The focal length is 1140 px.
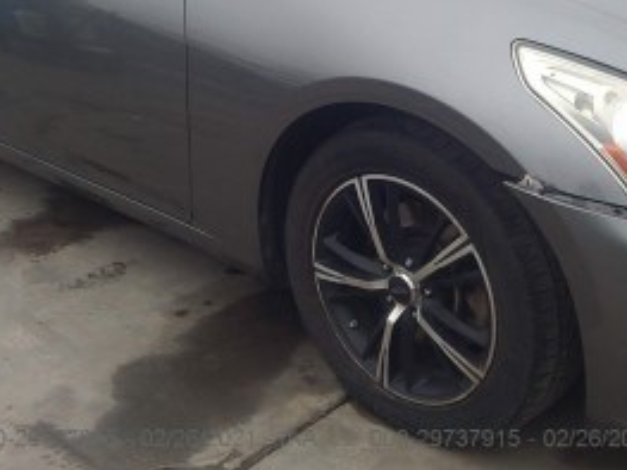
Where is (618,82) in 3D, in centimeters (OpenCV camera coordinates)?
(56, -28, 207)

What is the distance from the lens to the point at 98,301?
325cm

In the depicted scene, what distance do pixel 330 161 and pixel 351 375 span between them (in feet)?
1.71

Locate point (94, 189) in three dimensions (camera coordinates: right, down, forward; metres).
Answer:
(-0.61, -0.13, 3.18)

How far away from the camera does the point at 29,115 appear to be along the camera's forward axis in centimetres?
324

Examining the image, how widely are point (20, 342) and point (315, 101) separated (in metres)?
1.17

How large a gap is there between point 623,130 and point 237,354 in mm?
1301

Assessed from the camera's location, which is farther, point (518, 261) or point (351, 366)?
point (351, 366)

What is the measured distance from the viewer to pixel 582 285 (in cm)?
208

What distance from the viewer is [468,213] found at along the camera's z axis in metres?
2.19

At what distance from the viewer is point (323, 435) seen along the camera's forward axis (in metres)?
2.63

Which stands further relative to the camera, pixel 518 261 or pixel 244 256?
pixel 244 256

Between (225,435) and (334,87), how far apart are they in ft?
2.81

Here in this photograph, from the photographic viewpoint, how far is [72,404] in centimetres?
279

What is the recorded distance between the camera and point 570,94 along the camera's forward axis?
2087mm

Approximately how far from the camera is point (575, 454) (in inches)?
99.3

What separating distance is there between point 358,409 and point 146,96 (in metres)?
0.91

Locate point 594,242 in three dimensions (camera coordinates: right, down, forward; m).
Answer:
(0.50, 0.01, 2.02)

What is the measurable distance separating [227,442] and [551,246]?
93 cm

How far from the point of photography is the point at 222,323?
10.2 feet

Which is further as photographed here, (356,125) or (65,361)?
(65,361)
